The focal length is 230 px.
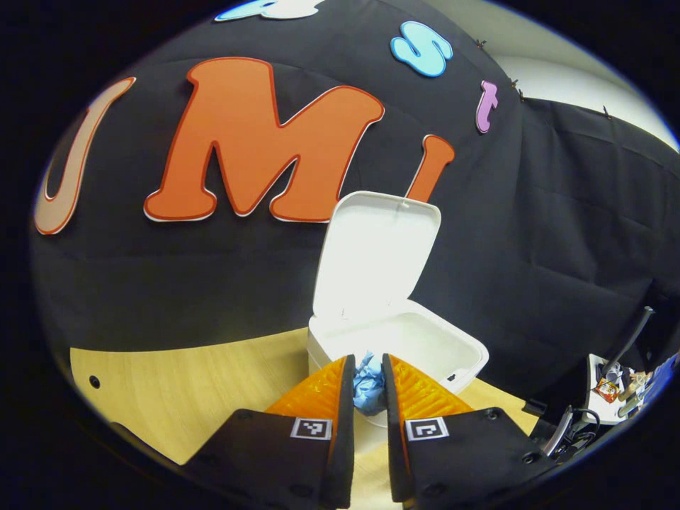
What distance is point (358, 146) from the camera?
38.7 cm

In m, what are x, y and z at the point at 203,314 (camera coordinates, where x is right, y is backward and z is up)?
(-0.260, -0.357, -0.121)

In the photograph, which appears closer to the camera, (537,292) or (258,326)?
(258,326)

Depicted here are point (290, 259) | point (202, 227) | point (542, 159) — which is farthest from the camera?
point (542, 159)

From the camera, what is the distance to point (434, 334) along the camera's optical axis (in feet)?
1.076

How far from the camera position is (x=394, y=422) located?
6.8 centimetres

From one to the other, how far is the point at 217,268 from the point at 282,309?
0.599ft

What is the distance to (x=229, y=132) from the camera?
24.8 centimetres

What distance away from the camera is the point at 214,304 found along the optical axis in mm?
364

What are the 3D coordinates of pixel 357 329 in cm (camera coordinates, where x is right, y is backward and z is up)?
(2.3, -31.4, -12.4)

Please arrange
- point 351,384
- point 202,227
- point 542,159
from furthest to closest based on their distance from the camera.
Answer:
point 542,159, point 202,227, point 351,384

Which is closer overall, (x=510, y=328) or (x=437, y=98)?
(x=437, y=98)

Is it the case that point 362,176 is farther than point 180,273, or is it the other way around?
point 362,176

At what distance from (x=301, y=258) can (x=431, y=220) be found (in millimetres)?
250

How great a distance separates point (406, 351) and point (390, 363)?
292 mm

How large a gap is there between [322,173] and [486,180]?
65.1cm

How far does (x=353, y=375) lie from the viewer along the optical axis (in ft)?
0.381

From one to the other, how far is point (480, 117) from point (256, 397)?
109.7 centimetres

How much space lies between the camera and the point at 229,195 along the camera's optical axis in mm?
303

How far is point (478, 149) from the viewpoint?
1.971ft

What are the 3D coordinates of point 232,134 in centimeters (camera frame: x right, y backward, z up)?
(-15.8, -25.2, 19.1)

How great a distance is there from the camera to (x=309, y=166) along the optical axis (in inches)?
13.93

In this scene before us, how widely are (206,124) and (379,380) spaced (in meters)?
0.370
